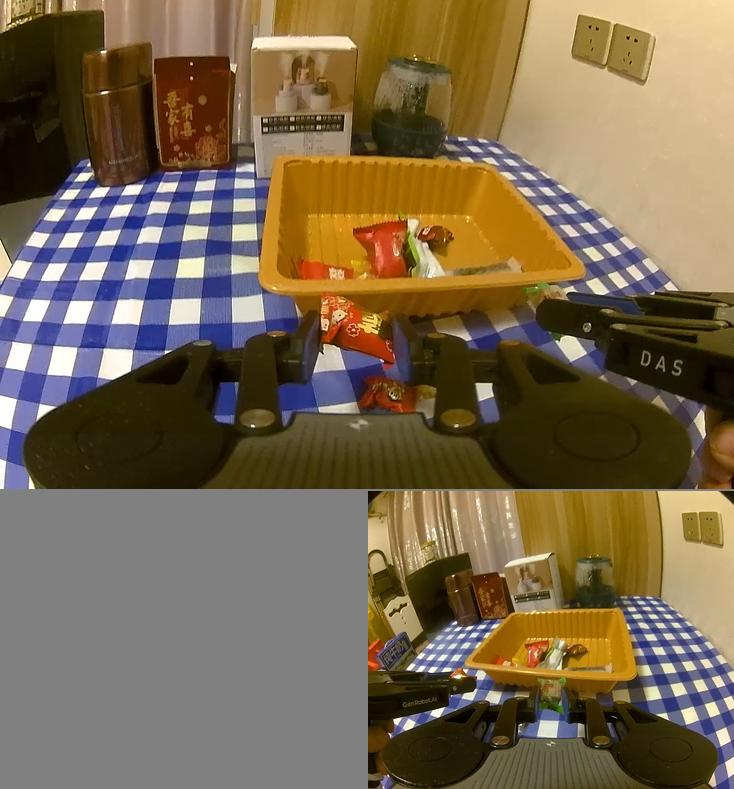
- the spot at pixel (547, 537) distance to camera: 491mm
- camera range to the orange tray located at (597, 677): 210mm
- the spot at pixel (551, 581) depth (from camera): 442mm
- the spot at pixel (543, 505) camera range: 419mm
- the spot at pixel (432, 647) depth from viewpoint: 479mm
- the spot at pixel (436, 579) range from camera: 667mm
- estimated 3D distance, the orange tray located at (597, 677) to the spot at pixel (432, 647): 534mm
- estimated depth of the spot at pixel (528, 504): 418mm
